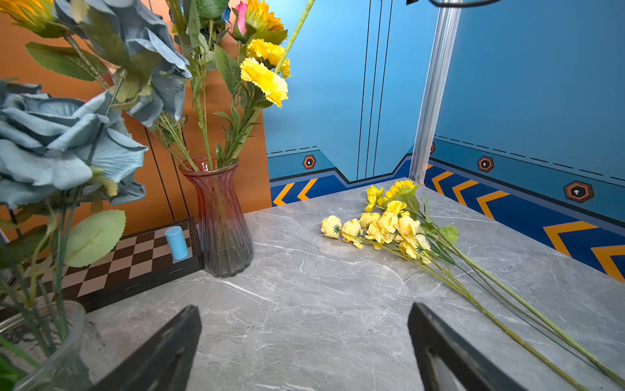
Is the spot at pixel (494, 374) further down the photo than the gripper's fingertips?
Yes.

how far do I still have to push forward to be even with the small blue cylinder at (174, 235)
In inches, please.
10.8 inches.

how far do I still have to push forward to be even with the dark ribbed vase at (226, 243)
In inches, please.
10.4 inches.

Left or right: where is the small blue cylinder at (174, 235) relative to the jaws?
Left.

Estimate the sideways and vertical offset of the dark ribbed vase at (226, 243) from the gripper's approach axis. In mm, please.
Left 149 millimetres, down 179 millimetres.

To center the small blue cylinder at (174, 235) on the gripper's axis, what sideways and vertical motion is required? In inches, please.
Left 9.9 inches, down 6.7 inches.

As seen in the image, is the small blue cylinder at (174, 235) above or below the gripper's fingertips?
Above.

